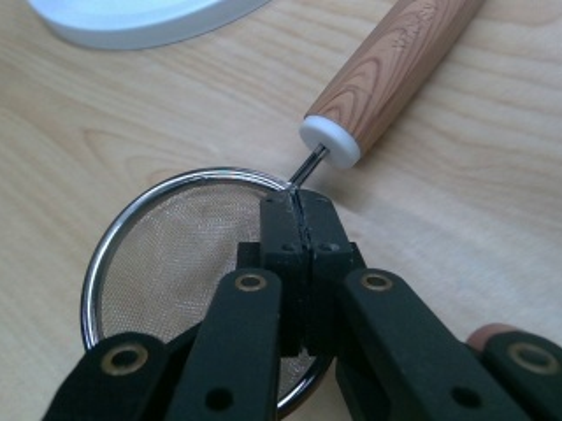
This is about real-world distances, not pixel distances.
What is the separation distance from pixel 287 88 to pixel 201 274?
0.080 m

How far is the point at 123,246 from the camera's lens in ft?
0.418

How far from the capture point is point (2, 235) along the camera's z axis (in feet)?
0.521

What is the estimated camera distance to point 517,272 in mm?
108

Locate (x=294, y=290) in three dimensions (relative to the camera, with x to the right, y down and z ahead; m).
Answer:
(0.003, 0.017, 0.081)

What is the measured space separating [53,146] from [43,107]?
2.8cm

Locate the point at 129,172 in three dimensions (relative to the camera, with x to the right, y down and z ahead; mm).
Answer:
(-62, -15, 154)

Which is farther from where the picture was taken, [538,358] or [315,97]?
[315,97]

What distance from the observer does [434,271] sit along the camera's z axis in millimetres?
113

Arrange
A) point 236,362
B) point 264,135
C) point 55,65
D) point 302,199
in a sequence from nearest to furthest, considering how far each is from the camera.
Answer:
point 236,362 < point 302,199 < point 264,135 < point 55,65

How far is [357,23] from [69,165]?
0.449 ft

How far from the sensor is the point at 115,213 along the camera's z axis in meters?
0.149

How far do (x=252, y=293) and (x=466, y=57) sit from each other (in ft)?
0.398

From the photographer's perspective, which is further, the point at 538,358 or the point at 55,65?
the point at 55,65

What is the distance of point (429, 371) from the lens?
0.052 m

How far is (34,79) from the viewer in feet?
0.637

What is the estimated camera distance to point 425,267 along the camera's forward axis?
0.114 metres

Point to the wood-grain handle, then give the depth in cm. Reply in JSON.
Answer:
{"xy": [389, 60], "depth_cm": 12.0}

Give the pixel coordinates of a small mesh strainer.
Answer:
(180, 255)
